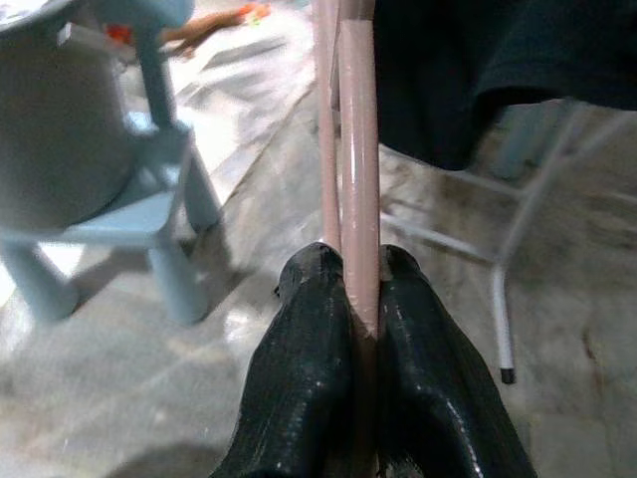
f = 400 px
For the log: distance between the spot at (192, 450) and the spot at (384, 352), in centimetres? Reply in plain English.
A straight line from the spot at (192, 450) to the spot at (384, 352) would be 74.9 centimetres long.
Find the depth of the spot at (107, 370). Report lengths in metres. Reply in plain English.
Looking through the camera, the spot at (107, 370) is about 0.761 metres away.
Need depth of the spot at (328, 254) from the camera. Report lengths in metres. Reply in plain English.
The spot at (328, 254) sits 0.081 metres from the camera.
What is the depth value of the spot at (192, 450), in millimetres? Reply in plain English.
The range from the camera to the spot at (192, 450) is 687 millimetres.
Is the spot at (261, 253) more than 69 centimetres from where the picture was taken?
Yes.
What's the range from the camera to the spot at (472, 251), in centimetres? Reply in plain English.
The spot at (472, 251) has a depth from the camera of 86.4 centimetres.
